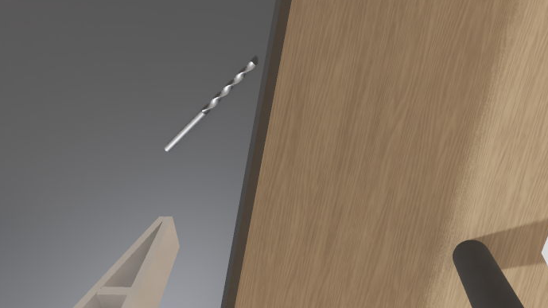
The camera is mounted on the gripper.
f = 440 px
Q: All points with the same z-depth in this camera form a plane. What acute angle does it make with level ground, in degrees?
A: 18 deg
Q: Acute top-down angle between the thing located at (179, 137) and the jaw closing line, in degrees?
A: 43 deg
